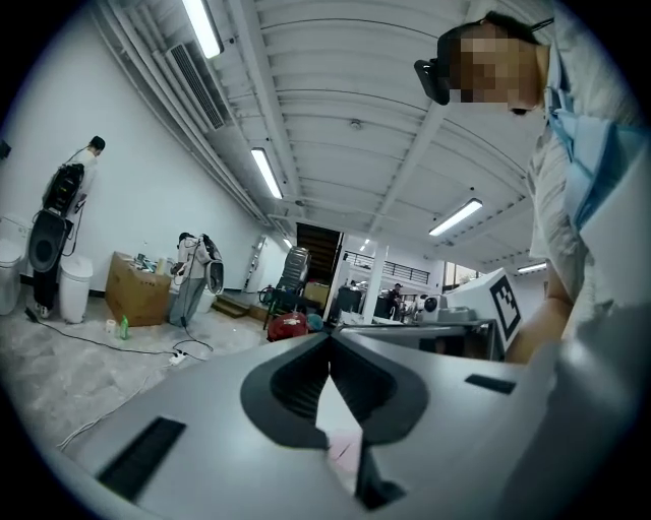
farther target (the spot at pixel column 332, row 153, the spot at pixel column 376, row 260) = The spot at pixel column 376, row 260
farther target (the spot at pixel column 300, row 249, the spot at pixel column 456, row 154) = The spot at pixel column 300, row 249
farther target (the spot at pixel column 467, row 219, the spot at pixel column 317, row 226) = The spot at pixel column 317, row 226
the spot at pixel column 234, row 290 observed depth = 4.3 m
